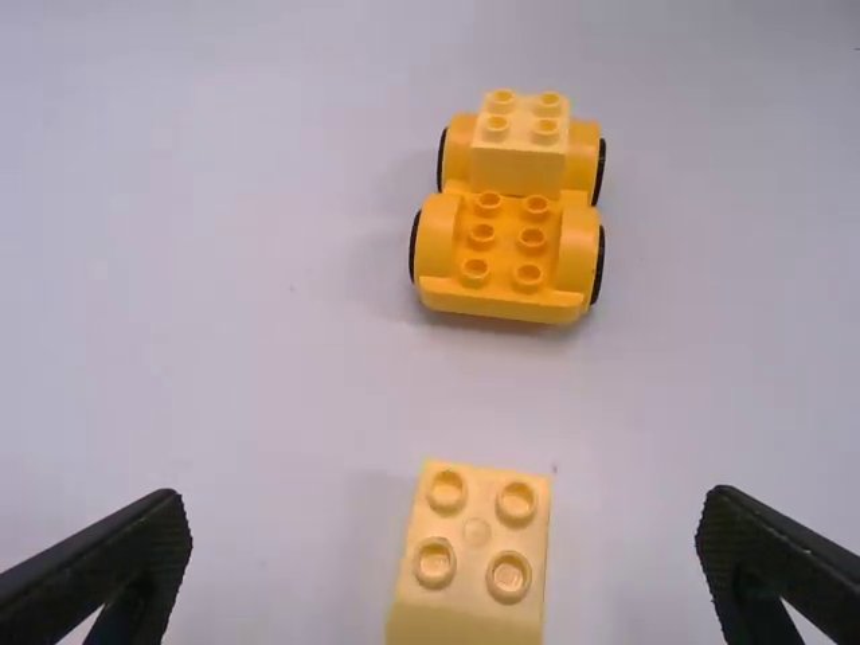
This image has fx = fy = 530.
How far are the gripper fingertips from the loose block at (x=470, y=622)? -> 3.1 cm
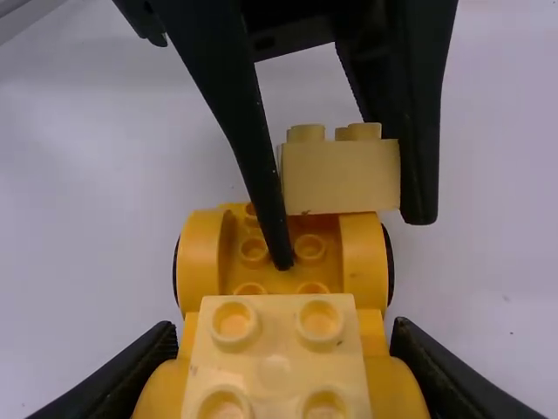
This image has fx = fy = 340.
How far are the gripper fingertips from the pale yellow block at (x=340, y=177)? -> 4.7 cm
